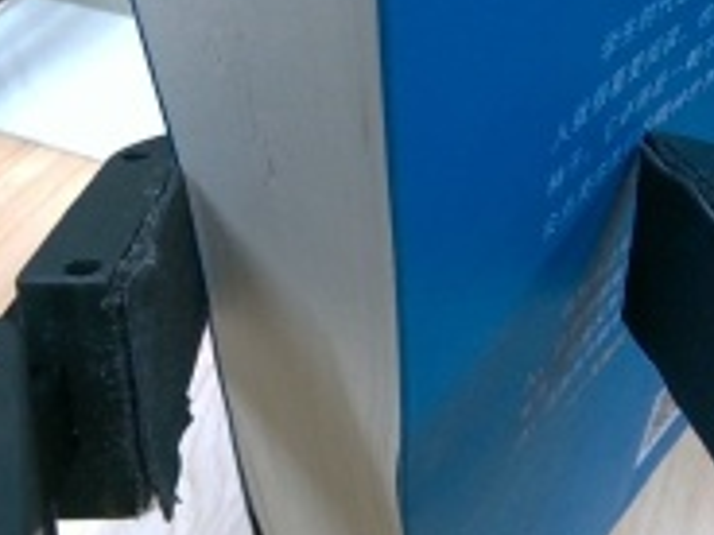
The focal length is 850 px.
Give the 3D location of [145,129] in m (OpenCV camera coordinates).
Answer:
(-0.079, -0.052, 0.313)

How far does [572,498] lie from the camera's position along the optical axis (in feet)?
0.520

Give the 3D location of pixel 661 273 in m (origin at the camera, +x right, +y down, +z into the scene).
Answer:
(0.034, 0.001, 0.094)

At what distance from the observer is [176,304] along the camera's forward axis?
0.090 metres

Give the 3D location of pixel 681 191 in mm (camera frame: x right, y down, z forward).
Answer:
(34, -8, 87)

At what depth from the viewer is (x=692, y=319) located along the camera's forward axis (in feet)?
0.293

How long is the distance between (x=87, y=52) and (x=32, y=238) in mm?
109

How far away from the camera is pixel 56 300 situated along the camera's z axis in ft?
0.247

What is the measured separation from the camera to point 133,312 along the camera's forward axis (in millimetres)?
77

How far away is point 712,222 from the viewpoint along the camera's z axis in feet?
0.273

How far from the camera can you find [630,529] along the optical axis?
20.8cm

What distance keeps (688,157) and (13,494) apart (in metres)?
0.072

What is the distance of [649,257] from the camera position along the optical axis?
9.6 centimetres

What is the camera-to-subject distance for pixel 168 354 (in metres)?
0.088
